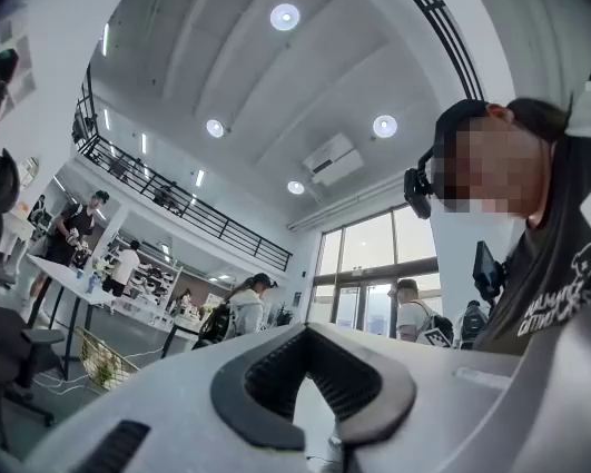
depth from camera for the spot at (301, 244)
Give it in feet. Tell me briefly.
Somewhere near 19.4 feet.

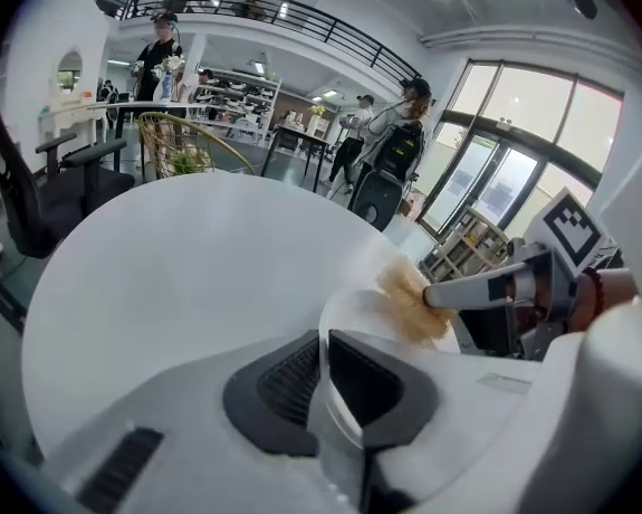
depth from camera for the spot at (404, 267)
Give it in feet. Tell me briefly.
Somewhere near 0.6 feet.

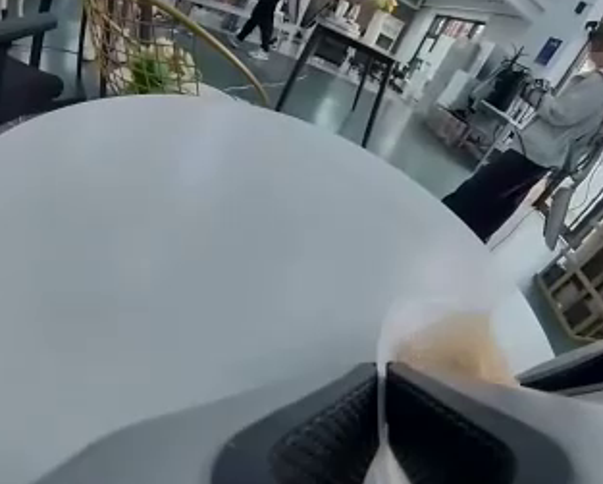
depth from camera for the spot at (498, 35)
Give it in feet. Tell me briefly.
Somewhere near 10.9 feet.

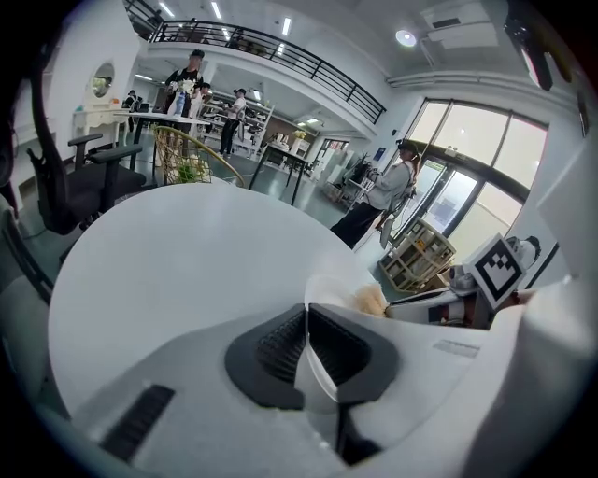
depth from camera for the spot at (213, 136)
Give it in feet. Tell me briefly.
Somewhere near 10.0 feet.

